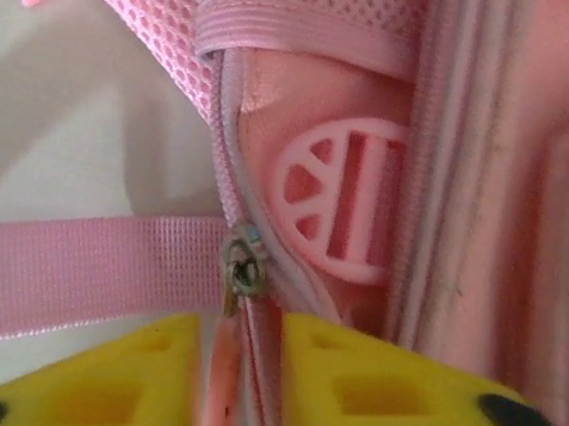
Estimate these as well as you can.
Prompt: Which way is the loose strap from the fingertips, left or right, and how far, in mm?
Response: left 56 mm

Prompt: In your own frame, how far and which ways do you need to move to touch the slider, in mm?
Response: right 0 mm, then up 2 mm, then forward 15 mm

